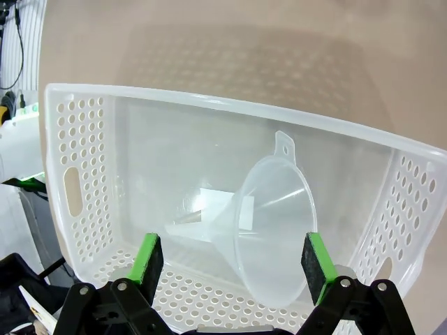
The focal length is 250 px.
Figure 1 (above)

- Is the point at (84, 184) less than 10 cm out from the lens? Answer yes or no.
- No.
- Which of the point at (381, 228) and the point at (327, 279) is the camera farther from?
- The point at (381, 228).
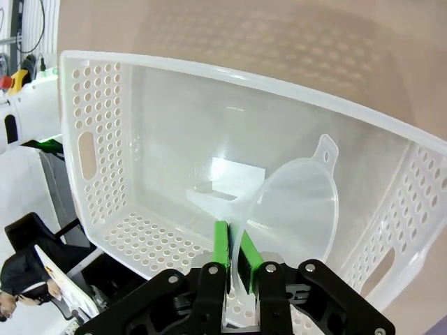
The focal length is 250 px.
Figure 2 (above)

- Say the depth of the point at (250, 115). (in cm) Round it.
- 20 cm.
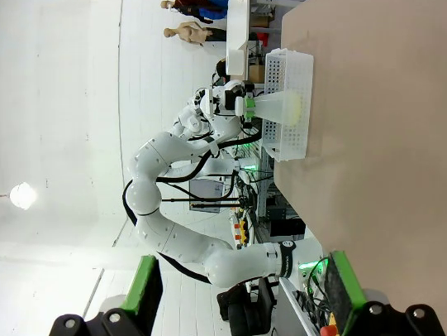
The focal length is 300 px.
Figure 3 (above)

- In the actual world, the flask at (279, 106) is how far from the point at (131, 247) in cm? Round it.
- 411 cm.
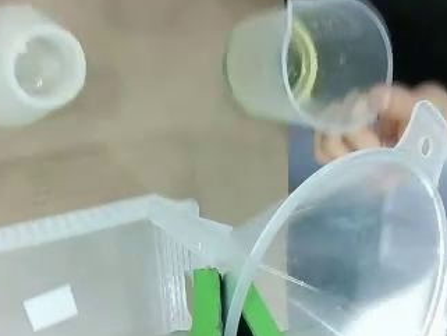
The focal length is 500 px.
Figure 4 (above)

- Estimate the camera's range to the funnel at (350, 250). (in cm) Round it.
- 18 cm.
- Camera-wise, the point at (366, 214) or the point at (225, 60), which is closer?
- The point at (366, 214).
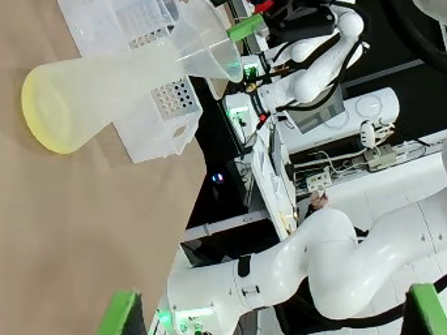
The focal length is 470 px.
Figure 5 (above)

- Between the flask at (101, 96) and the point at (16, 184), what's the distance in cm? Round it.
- 12 cm.
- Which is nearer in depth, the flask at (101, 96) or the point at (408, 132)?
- The flask at (101, 96).
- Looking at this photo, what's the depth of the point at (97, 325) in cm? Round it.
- 48 cm.
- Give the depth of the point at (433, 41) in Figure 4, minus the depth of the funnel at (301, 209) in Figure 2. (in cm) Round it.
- 29 cm.
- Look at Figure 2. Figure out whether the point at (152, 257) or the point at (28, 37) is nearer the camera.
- The point at (152, 257).
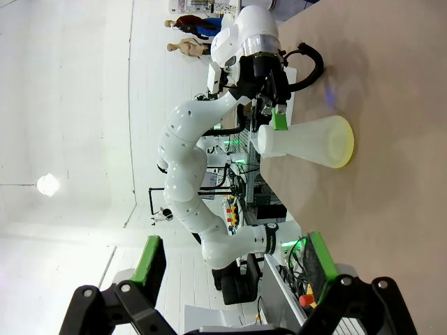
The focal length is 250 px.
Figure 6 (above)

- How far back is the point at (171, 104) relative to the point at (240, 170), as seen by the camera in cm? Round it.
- 220 cm.
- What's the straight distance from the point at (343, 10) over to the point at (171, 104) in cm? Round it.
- 417 cm.
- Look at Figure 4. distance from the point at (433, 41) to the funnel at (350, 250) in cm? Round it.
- 38 cm.
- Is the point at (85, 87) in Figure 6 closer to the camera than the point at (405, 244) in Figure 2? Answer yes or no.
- No.
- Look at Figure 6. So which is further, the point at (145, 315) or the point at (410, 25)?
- The point at (410, 25).
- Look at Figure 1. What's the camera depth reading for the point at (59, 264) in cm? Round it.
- 183 cm.
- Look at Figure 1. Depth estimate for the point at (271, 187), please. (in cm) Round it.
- 21 cm.
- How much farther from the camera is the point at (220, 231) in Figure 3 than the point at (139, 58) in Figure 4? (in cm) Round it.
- 357 cm.
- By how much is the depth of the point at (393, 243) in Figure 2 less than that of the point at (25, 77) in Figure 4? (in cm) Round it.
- 14 cm.
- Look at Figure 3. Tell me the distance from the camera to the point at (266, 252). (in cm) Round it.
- 92 cm.
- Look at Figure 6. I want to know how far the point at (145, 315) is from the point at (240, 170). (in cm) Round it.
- 203 cm.
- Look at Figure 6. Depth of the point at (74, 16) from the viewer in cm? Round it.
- 324 cm.
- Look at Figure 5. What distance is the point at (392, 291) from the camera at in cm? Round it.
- 333 cm.
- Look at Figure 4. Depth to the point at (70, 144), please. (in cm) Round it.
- 46 cm.
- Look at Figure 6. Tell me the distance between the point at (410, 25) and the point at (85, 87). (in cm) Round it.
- 461 cm.
